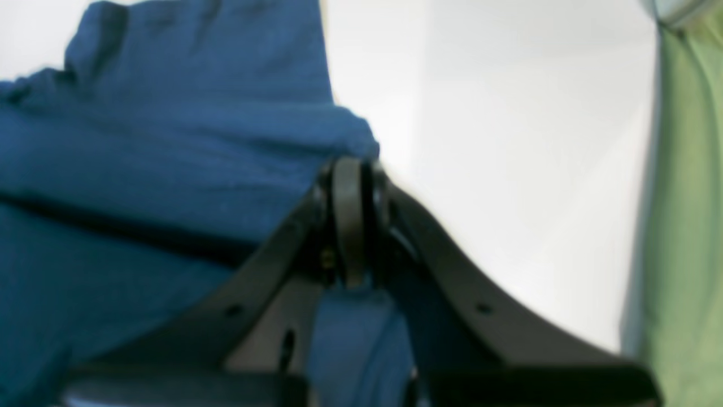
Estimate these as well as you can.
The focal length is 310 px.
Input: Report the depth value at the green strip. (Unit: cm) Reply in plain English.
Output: The green strip appears at a camera distance of 21.2 centimeters.
